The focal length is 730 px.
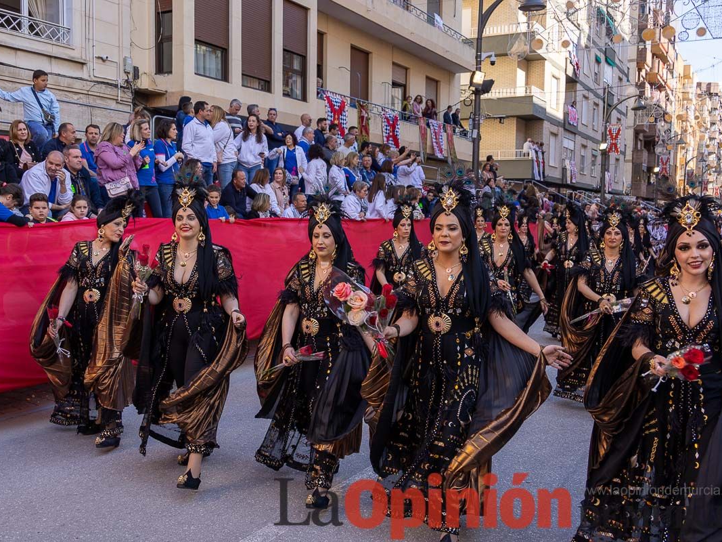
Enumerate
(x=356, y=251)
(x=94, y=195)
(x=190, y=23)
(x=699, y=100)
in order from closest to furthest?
(x=94, y=195) → (x=356, y=251) → (x=190, y=23) → (x=699, y=100)

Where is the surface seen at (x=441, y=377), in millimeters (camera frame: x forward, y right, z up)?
(4480, 490, -649)

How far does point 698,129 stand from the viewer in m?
64.6

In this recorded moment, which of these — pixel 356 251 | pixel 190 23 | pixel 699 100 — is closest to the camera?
pixel 356 251

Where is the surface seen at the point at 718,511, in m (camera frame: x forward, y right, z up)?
(3.73, 1.80, -1.21)

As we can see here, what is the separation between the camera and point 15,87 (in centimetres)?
1207

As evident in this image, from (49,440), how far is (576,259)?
630 centimetres

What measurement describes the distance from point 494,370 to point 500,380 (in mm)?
74

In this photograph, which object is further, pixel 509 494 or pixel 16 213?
pixel 16 213

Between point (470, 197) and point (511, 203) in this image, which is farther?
point (511, 203)

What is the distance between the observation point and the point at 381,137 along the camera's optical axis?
71.7ft

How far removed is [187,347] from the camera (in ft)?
17.4

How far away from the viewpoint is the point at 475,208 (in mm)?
9150

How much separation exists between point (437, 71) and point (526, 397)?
2404cm

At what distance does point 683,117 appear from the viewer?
36.4m

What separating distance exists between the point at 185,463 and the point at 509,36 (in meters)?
33.2

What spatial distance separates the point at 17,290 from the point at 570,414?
17.7 ft

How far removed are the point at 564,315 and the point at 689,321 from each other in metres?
4.14

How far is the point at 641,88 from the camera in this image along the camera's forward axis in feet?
150

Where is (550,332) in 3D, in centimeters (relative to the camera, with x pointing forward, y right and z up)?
(1132, 291, -95)

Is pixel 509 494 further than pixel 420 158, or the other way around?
pixel 420 158

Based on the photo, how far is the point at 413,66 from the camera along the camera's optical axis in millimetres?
25013

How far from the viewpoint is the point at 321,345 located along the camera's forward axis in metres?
5.20
